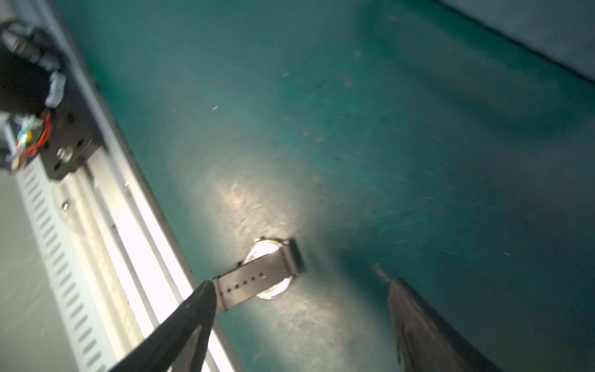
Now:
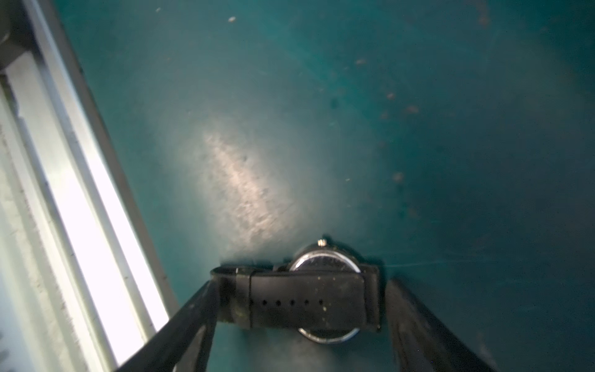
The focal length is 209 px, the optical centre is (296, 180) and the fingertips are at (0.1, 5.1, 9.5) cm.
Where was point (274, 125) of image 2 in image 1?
[245, 163]
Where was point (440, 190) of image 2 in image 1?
[341, 182]
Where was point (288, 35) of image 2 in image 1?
[248, 110]
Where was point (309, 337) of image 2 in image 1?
[263, 298]
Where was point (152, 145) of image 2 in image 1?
[176, 188]
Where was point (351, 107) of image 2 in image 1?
[286, 144]
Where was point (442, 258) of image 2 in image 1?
[348, 221]
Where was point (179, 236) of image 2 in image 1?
[196, 241]
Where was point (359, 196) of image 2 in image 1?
[297, 195]
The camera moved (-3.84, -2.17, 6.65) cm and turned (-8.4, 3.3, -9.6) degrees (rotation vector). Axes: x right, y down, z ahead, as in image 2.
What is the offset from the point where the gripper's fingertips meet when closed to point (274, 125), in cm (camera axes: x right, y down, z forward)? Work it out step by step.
In image 1: (245, 163)
Lens distortion: small
Corrected for the turn = (245, 163) rotated by (8.4, -3.3, 9.6) degrees = (237, 121)
Disparity in x = 237 - 274 = -37 px
Pixels from centre = 237 - 296 = -59 px
Depth = (focal length * move right - pixels from centre * move ahead) / disparity = (209 * (-3.84) - (-59) * 6.65) / (-37) = (-802.56 - (-392.35)) / (-37) = -410.21 / (-37) = 11.1 cm
Right of the camera ≈ -1.1 cm
Down from the camera ≈ -2.7 cm
Offset = (right, down, depth) - fingertips = (-1.1, -2.7, 11.1) - (0.1, 5.1, 9.5) = (-1.2, -7.8, 1.6) cm
Between the fingers? no
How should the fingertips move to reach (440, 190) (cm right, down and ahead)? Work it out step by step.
In image 1: (341, 182)
Lens distortion: small
Corrected for the turn = (341, 182) rotated by (8.4, -3.3, 9.6) degrees = (330, 158)
Disparity in x = 330 - 440 = -110 px
Pixels from centre = 330 - 296 = 34 px
Depth = (focal length * move right - pixels from centre * move ahead) / disparity = (209 * (-3.84) - 34 * 6.65) / (-110) = (-802.56 - 226.1) / (-110) = -1028.66 / (-110) = 9.4 cm
Right of the camera = (x - centre x) * depth / focal length = (440 - 296) * 9.4 / 209 = 6.5 cm
Down from the camera = (y - centre y) * depth / focal length = (190 - 180) * 9.4 / 209 = 0.4 cm
Offset = (right, down, depth) - fingertips = (6.5, 0.4, 9.4) - (0.1, 5.1, 9.5) = (6.4, -4.7, -0.1) cm
Between the fingers? no
